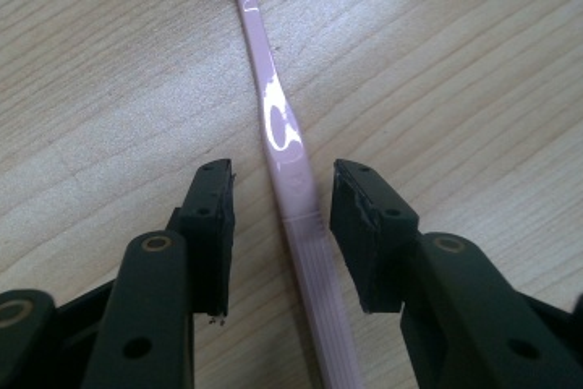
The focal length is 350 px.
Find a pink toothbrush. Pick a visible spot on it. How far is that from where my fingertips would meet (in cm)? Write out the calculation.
Where the fingertips would meet: at (292, 200), depth ≈ 11.2 cm
Pink toothbrush: at (290, 174), depth ≈ 11.3 cm
Ahead = object depth - fingertip depth = 11.3 - 11.2 = 0.1 cm
Right of the fingertips ≈ 0.0 cm
Down from the fingertips ≈ -0.8 cm
Distance = sqrt(ahead^2 + right^2 + down^2) = sqrt(0.1^2 + 0.0^2 + (-0.8)^2) = 0.8 cm
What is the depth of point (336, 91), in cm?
11.4
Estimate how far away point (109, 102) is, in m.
0.108
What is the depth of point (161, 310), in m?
0.056
